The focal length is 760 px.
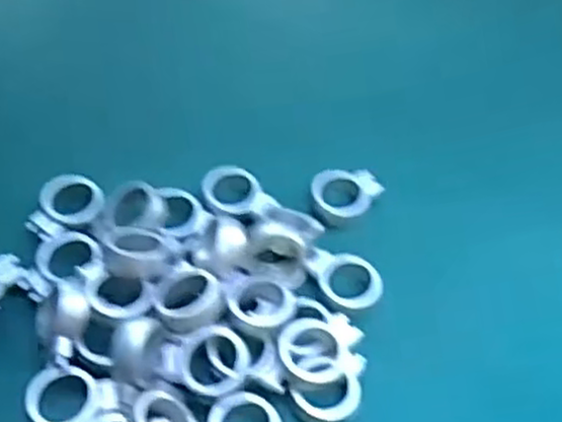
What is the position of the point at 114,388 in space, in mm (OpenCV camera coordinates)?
(-62, 66, 283)

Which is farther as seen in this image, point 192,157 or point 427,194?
point 192,157

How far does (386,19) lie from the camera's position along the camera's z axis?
0.52 m

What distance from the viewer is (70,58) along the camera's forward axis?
17.95 inches

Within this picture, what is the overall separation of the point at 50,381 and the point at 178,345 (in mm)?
49

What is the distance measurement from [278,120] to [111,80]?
108 millimetres

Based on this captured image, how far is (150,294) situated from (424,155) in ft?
0.71

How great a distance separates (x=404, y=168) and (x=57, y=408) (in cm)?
24.2

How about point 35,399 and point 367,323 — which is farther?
point 367,323

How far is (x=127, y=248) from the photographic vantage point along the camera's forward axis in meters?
0.30

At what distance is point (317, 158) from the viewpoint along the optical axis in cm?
46.2

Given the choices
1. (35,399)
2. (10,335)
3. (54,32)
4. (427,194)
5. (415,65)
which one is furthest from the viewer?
(415,65)

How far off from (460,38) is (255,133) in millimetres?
151

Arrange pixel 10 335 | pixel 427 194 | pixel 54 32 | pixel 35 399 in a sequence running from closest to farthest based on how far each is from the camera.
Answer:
pixel 35 399
pixel 10 335
pixel 427 194
pixel 54 32

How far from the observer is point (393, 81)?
0.51 metres

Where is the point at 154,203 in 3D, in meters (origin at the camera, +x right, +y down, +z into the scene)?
(-0.054, -0.003, 0.323)

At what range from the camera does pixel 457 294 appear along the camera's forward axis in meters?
0.35

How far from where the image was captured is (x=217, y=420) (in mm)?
277

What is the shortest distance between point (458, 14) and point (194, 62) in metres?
0.18

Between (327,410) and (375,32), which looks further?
(375,32)

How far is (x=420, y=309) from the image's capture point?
34.0 centimetres

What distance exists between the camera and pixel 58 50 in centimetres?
45.5

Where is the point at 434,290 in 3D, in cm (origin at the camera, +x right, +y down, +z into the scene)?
(7.0, 3.6, 35.0)
